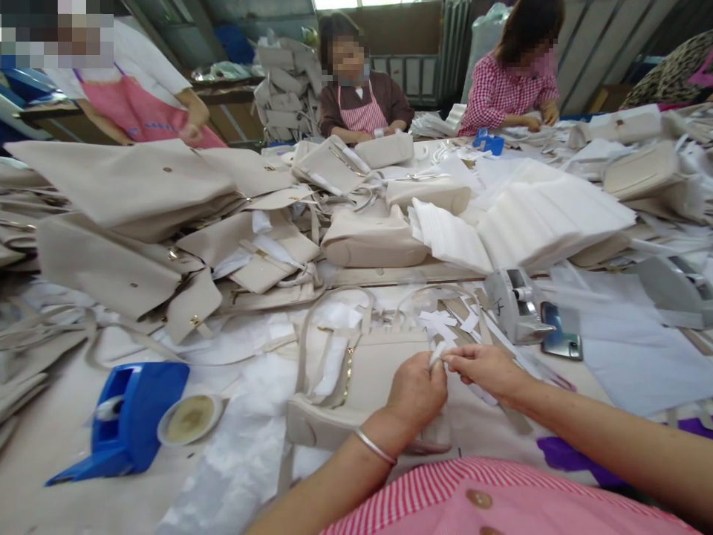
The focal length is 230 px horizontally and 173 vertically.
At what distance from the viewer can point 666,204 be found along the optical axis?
1.627 feet

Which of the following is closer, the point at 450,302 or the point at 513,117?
the point at 450,302

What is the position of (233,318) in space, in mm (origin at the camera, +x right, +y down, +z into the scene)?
(-319, 179, 676)

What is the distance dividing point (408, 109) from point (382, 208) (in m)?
0.919

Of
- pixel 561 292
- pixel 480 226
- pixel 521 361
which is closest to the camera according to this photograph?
pixel 521 361

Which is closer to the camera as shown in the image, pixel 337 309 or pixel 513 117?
pixel 337 309

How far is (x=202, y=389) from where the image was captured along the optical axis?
551 millimetres

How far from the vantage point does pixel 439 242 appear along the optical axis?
19.91 inches

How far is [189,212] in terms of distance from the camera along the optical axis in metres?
0.586

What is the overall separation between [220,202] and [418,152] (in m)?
1.029

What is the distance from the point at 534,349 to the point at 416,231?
0.445 m

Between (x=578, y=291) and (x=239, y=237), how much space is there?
0.890 metres

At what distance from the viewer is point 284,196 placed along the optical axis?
0.652m

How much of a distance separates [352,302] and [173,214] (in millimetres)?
469

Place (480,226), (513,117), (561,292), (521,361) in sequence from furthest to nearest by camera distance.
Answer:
(513,117), (480,226), (561,292), (521,361)

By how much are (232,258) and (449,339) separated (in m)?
0.584

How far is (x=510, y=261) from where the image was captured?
51.9 cm

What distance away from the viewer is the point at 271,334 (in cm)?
59.9

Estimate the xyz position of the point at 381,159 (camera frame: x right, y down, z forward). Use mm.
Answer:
(124, -672, 1081)

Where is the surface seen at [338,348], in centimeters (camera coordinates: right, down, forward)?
(-3.4, 21.8, 48.0)

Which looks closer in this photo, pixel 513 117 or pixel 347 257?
pixel 347 257

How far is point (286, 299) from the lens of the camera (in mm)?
575

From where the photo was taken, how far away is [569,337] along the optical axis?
1.429 ft
